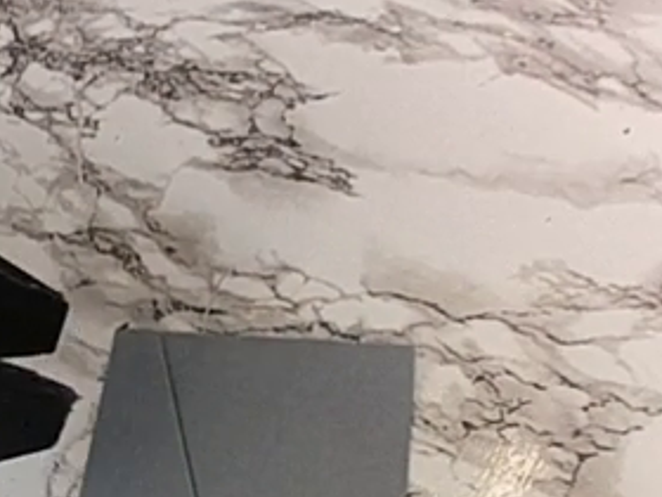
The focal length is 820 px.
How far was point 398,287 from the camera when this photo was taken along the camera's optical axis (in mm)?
305

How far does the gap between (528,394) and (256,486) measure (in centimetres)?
10.0

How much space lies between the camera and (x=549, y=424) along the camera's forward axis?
0.893ft

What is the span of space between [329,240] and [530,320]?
8.3 centimetres

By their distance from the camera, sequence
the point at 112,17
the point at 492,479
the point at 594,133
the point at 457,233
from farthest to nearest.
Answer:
the point at 112,17, the point at 594,133, the point at 457,233, the point at 492,479

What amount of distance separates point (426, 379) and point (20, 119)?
22.5 centimetres

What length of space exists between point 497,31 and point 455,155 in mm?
84

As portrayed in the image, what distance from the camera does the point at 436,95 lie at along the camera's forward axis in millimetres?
360

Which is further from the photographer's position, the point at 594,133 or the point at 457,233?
the point at 594,133

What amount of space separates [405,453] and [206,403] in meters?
0.071

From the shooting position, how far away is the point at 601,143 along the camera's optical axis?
1.126 feet

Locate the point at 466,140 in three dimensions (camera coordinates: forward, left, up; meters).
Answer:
(0.345, -0.059, 0.046)

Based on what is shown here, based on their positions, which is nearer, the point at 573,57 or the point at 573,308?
the point at 573,308

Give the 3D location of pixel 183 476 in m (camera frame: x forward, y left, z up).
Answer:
(0.262, 0.048, -0.076)

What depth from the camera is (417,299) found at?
0.302m

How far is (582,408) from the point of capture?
0.275 meters

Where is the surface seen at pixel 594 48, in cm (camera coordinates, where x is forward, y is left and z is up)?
(37.7, -13.0, 9.6)

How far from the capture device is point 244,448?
0.881ft

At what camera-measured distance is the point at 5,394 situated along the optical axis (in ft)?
0.463

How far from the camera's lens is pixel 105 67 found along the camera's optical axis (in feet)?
1.254

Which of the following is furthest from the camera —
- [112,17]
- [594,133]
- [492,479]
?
[112,17]

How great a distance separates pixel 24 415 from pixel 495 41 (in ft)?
0.988
